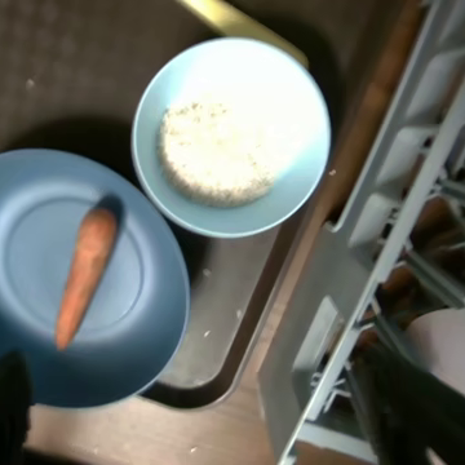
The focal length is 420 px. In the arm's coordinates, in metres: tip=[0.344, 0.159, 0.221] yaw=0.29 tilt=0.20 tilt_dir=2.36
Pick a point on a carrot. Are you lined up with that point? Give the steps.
Carrot: pixel (97, 227)
Where the gripper would land: (218, 206)
Offset right in the picture ≈ -0.087 m
Offset up in the picture ≈ -0.017 m
Picture right, in the arm's axes = (cos(yaw), sin(yaw)) = (cos(0.29), sin(0.29)) = (0.958, 0.286)
Picture up, in the arm's axes = (-sin(yaw), cos(yaw)) = (-0.286, 0.958)
Move = offset right × picture right + offset up × picture up = -0.087 × (0.958, 0.286) + (-0.017) × (-0.286, 0.958) = (-0.078, -0.041) m
New position = tip + move = (0.344, 0.159) + (-0.078, -0.041) = (0.266, 0.118) m
Length of the move = √((-0.078)² + (-0.041)²) = 0.088 m
Lined up (within 0.02 m)? 0.088 ≥ 0.02, so no
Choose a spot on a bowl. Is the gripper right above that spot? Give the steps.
Bowl: pixel (235, 69)
Where the gripper would land: (218, 206)
Offset right in the picture ≈ 0.009 m
Offset up in the picture ≈ 0.090 m
Picture right, in the arm's axes = (cos(yaw), sin(yaw)) = (cos(0.29), sin(0.29)) = (0.958, 0.286)
Picture up, in the arm's axes = (-sin(yaw), cos(yaw)) = (-0.286, 0.958)
Move = offset right × picture right + offset up × picture up = 0.009 × (0.958, 0.286) + 0.090 × (-0.286, 0.958) = (-0.017, 0.089) m
New position = tip + move = (0.344, 0.159) + (-0.017, 0.089) = (0.327, 0.248) m
Length of the move = √((-0.017)² + 0.089²) = 0.091 m
Lined up (within 0.02 m)? 0.091 ≥ 0.02, so no
